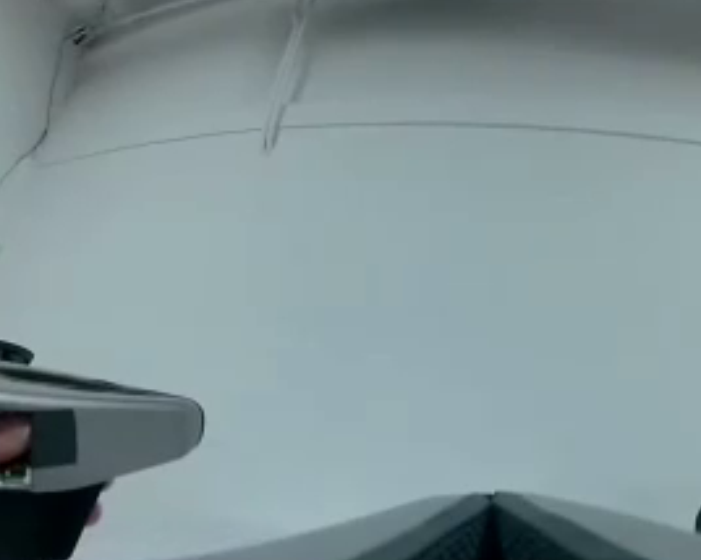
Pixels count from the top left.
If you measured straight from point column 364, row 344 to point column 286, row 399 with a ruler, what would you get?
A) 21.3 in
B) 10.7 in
B
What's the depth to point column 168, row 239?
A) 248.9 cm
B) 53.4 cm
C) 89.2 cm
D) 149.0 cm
D
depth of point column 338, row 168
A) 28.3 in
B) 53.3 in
B
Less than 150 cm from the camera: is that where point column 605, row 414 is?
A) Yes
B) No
A
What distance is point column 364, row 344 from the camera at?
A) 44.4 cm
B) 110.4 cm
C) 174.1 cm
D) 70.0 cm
B
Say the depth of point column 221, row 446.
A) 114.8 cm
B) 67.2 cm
A
